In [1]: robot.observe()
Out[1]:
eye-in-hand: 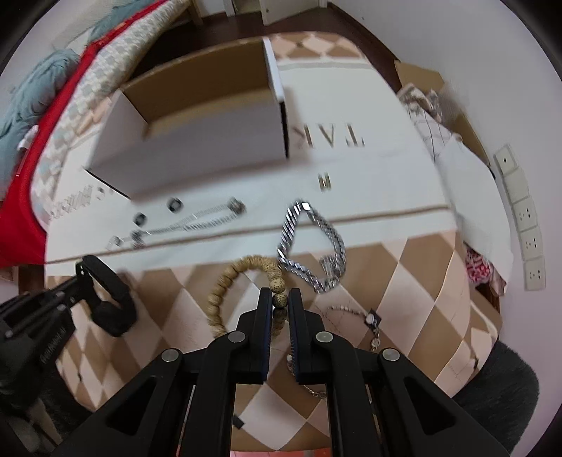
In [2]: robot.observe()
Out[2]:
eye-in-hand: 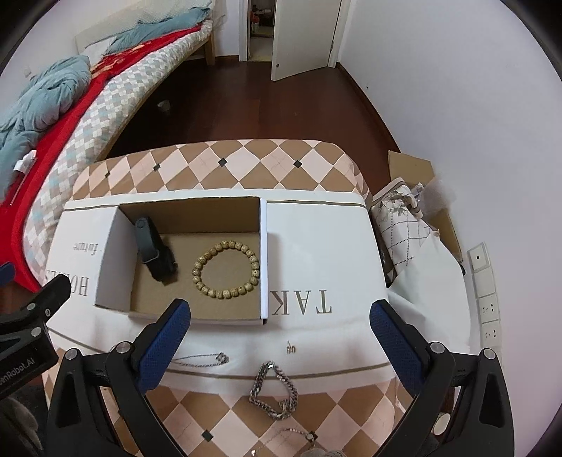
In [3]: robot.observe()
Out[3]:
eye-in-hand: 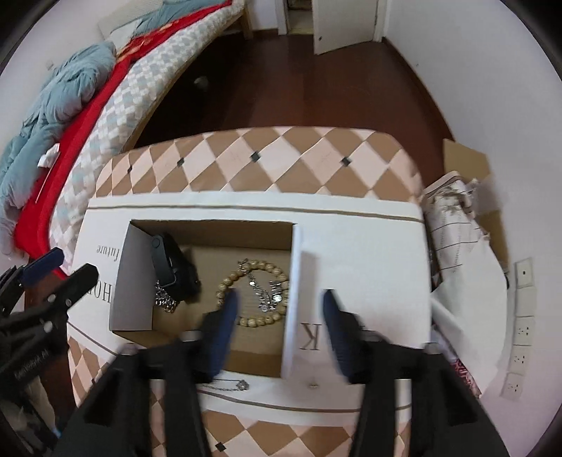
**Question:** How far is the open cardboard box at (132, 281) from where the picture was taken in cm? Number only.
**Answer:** 19.4

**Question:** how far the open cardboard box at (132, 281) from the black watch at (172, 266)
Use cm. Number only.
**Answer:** 5.7

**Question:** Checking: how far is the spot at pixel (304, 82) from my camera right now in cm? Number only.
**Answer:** 99.0

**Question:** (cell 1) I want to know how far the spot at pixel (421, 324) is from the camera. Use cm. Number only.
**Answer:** 14.5

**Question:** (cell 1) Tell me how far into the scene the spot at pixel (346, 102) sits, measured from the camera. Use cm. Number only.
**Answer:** 20.4

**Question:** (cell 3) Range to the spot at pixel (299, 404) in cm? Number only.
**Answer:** 18.2

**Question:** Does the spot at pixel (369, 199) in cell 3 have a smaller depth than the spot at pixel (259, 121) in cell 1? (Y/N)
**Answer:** N

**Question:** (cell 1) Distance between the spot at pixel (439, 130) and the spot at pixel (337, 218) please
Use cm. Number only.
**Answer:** 61.6

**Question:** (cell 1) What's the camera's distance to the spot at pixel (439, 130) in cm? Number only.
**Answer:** 46.6

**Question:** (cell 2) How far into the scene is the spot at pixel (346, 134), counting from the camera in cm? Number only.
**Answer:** 110.1

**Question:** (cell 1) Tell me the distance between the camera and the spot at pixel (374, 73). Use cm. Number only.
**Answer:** 21.8

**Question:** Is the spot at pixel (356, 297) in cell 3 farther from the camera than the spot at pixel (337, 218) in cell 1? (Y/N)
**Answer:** Y

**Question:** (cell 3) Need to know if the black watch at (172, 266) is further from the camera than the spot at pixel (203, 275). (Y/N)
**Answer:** N

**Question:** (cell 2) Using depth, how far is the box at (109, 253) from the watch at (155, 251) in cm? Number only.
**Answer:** 5.8

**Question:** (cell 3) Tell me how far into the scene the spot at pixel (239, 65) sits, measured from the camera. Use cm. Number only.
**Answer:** 113.2

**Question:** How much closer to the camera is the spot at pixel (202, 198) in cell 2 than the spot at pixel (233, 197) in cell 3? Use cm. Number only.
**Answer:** 5.3

